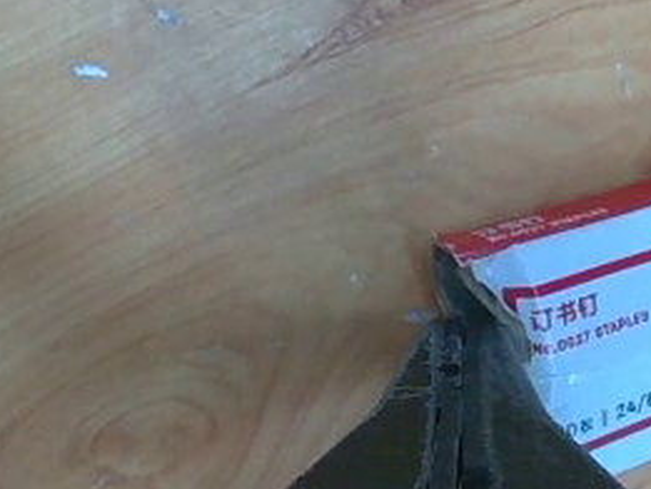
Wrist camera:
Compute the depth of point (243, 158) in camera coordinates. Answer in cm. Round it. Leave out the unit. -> 14
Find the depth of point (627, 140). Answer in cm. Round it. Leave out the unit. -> 16
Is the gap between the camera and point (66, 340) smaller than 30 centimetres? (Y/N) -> Y
